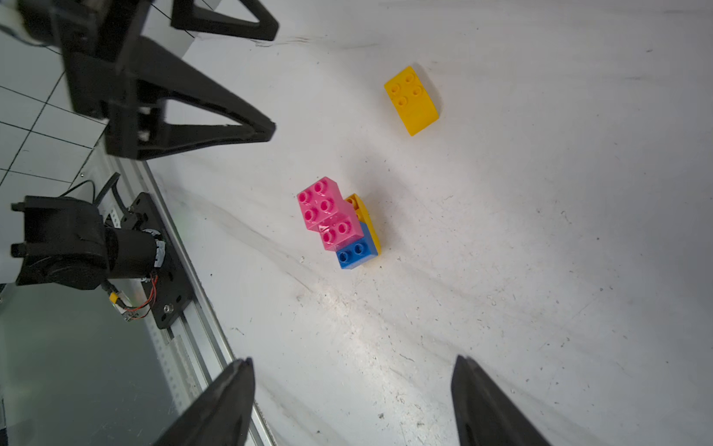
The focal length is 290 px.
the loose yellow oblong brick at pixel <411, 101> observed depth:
28.1 centimeters.
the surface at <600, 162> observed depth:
22.6 centimeters.
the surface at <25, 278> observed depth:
30.1 centimeters.
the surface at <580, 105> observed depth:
23.6 centimeters.
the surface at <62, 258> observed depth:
30.6 centimeters.
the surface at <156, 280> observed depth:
41.5 centimeters.
